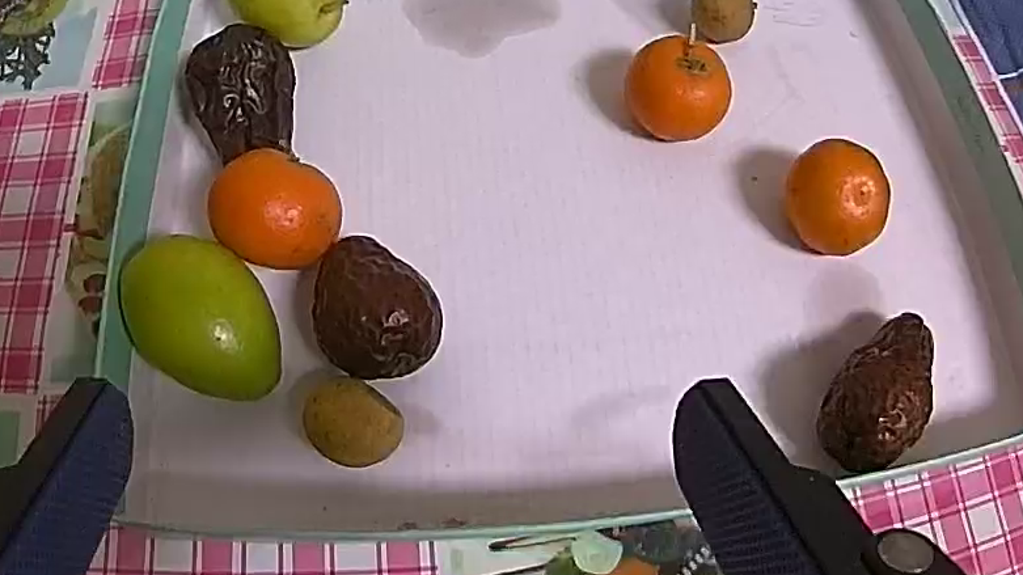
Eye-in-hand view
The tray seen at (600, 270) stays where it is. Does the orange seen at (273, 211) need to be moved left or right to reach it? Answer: right
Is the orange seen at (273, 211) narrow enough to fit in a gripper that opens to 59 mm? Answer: yes
